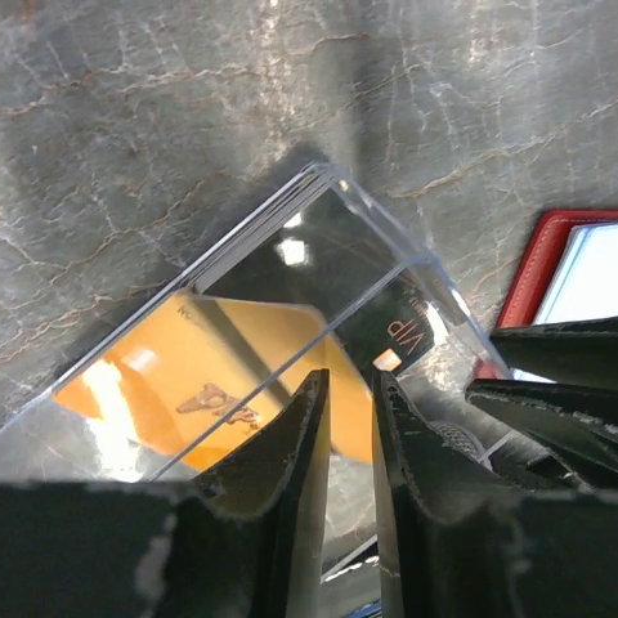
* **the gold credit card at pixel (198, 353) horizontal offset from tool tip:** 0.053 meters to the left
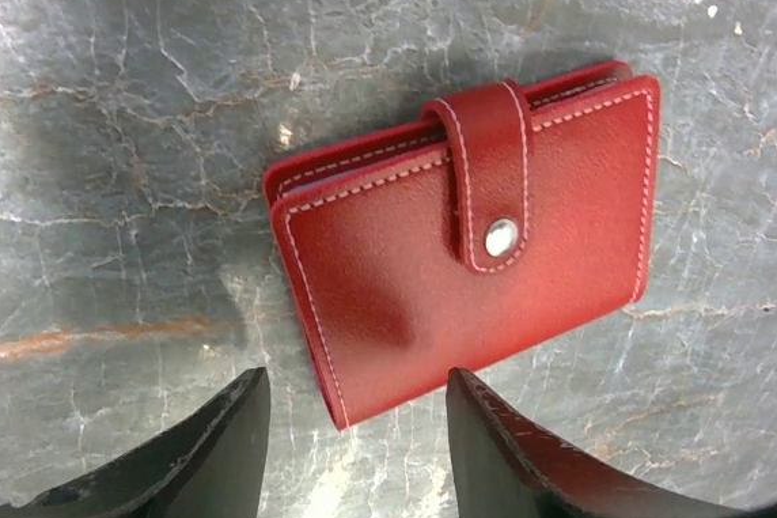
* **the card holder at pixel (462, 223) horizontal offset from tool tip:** 0.025 meters to the right
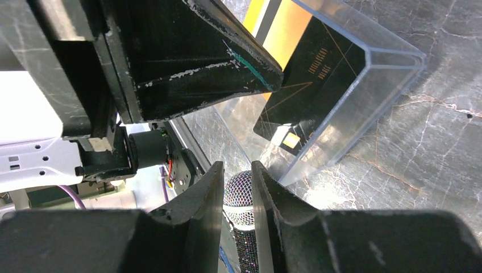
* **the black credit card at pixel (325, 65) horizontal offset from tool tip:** 0.055 meters to the right
